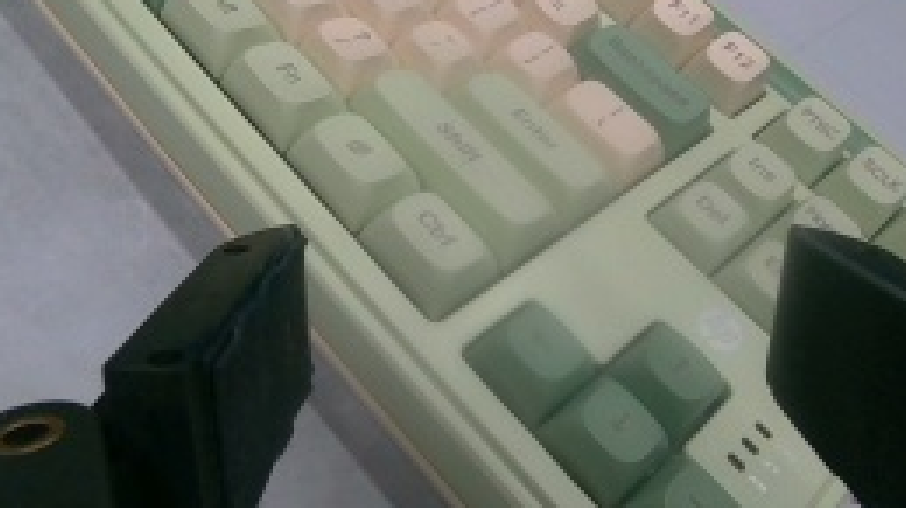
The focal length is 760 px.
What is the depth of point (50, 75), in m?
0.173
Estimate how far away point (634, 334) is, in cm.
15.1
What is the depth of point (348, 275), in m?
0.141
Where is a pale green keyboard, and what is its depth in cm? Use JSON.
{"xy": [428, 75], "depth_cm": 17.1}
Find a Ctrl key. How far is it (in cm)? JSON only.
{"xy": [418, 239], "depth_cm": 14.2}
